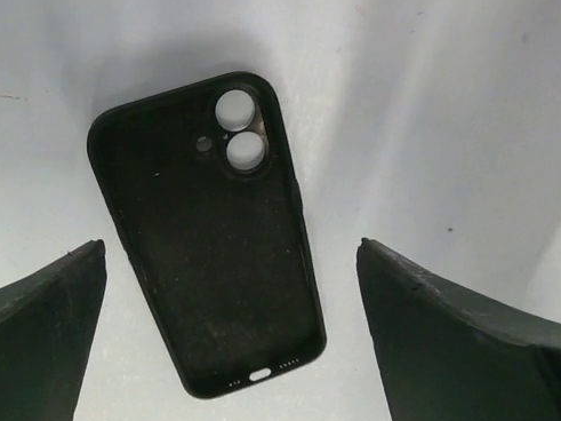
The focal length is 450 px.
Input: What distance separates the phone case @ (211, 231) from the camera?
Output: about 0.195 m
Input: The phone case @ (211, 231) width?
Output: about 0.078 m
